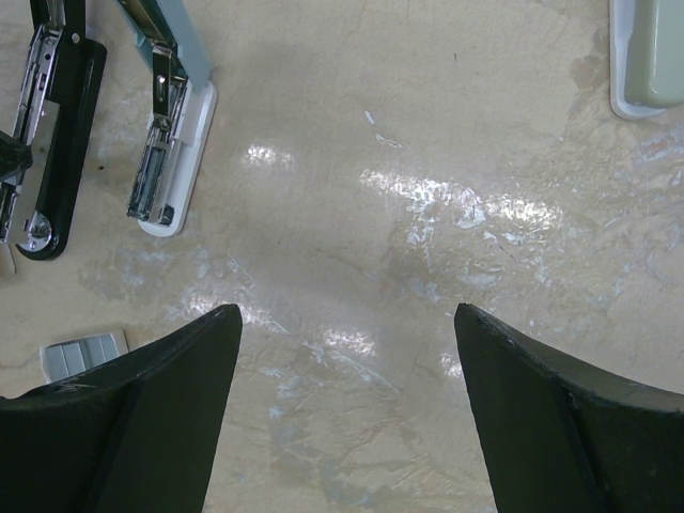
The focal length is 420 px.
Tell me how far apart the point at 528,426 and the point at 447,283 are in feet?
0.57

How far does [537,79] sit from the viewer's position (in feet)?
0.81

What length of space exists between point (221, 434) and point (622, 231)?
0.940 ft

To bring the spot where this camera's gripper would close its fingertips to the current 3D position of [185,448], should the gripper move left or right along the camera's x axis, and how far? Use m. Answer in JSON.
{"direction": "left", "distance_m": 0.038}

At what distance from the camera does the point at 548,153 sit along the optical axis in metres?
0.25

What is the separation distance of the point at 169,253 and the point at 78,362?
9.7cm

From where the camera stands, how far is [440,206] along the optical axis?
25.8 centimetres

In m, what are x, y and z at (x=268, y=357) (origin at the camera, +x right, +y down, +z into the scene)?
(-0.054, 0.062, 0.278)

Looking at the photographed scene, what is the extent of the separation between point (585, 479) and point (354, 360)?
8.20 inches

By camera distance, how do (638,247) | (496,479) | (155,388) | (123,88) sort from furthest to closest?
1. (123,88)
2. (638,247)
3. (496,479)
4. (155,388)

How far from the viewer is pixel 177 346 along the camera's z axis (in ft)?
0.33

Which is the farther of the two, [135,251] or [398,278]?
[135,251]

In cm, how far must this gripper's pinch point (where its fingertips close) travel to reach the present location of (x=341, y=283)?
12.0

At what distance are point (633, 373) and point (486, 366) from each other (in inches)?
7.63

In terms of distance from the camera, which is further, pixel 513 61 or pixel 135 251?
pixel 135 251

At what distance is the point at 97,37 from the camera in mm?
278

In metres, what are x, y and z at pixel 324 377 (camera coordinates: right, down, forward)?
(-0.017, 0.075, 0.275)

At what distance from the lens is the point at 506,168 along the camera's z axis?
25.2cm

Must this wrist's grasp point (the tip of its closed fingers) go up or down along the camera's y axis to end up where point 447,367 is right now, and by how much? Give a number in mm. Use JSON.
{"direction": "down", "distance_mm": 48}

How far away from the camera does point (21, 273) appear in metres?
0.30

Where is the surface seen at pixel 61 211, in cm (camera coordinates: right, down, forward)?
(-19.6, -3.5, 28.1)

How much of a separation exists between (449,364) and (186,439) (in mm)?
194

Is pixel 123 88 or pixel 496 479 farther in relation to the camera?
pixel 123 88

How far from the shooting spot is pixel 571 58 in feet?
0.80

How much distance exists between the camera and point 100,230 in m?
0.29

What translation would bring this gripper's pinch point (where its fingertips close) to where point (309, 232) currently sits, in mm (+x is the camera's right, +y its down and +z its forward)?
(-25, -38, 120)

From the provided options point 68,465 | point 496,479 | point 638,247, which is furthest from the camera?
point 638,247
